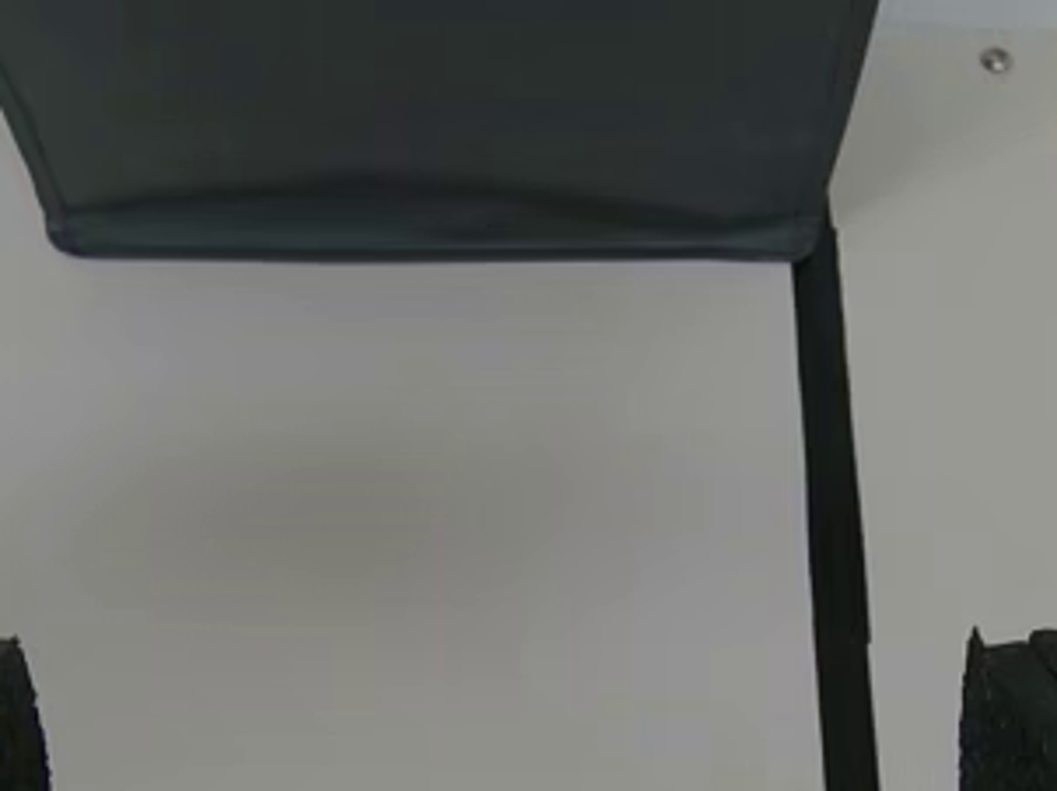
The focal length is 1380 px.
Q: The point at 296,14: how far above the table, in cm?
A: 12.0 cm
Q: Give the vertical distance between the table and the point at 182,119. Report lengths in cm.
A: 6.9 cm
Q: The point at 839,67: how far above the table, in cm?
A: 9.5 cm
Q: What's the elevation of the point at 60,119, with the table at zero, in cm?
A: 6.4 cm
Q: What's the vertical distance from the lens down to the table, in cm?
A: 42.9 cm
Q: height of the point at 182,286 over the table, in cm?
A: 0.0 cm
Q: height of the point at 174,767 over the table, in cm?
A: 0.0 cm
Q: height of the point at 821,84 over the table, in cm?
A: 8.8 cm
